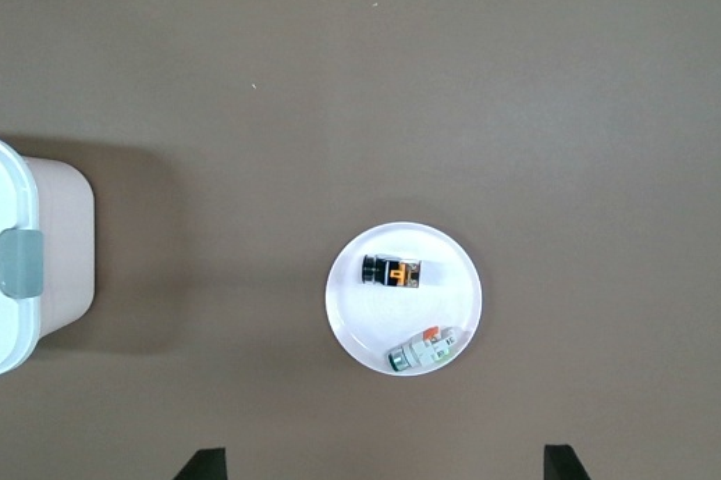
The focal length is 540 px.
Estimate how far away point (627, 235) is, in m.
0.633
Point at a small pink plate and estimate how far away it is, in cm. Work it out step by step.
Position in the image: (454, 290)
Edges: (326, 299), (482, 299)
Span in pixels = 482 - 326 = 156 px
Actual span ≈ 18.5 cm
Depth = focal length × actual span / span in pixels = 540 × 18.5 / 156 = 64.0 cm
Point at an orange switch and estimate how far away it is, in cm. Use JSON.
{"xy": [393, 273], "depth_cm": 61.3}
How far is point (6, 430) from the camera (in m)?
0.692
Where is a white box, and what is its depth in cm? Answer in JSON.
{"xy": [14, 259], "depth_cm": 49.8}
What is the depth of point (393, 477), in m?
0.683
